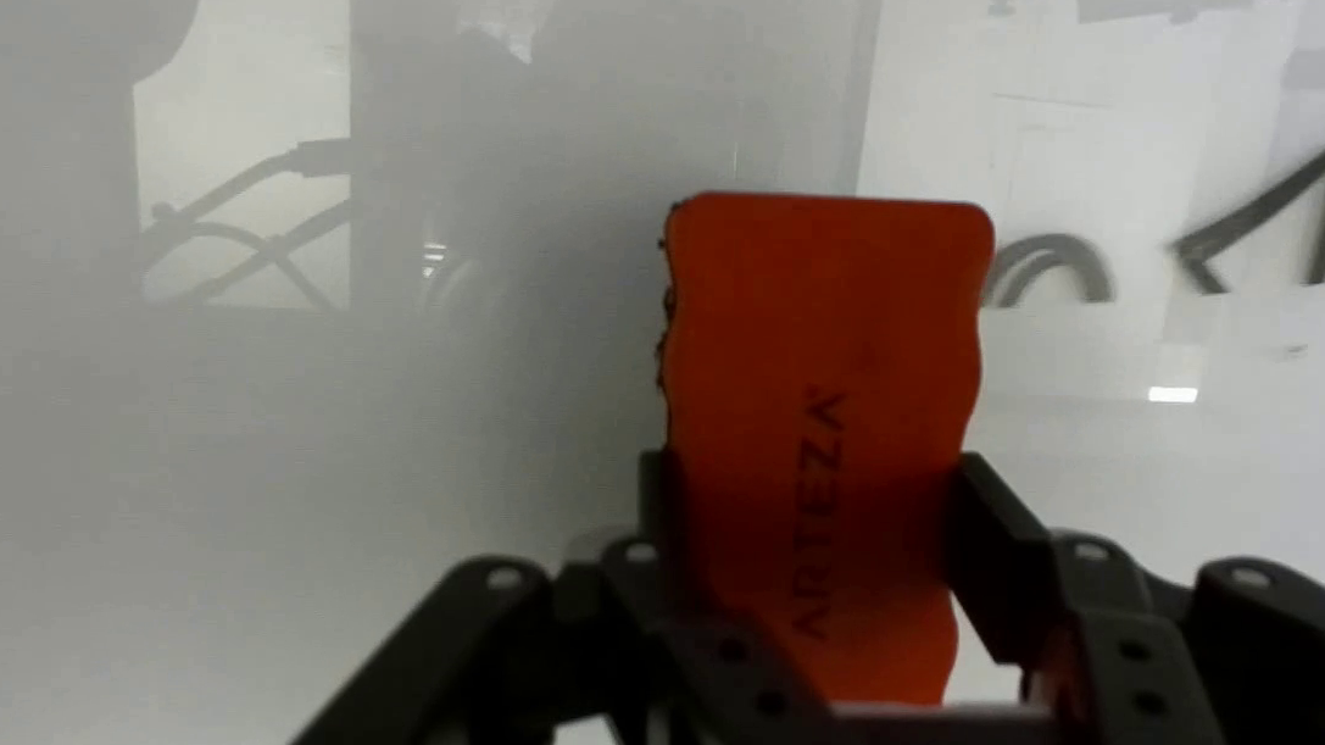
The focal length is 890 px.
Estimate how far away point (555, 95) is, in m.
0.182
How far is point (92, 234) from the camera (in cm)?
17.7
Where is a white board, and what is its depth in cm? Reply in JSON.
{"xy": [223, 516], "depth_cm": 19.8}
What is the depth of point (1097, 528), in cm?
23.1
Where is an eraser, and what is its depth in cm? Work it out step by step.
Position in the image: (825, 333)
Opposite edges: (667, 441), (958, 455)
Size in pixels = sqrt((958 - 667)^2 + (455 - 441)^2) = 291 px
True size: about 5.0 cm
Depth = focal length * true size / size in pixels = 890 * 5.0 / 291 = 15.3 cm
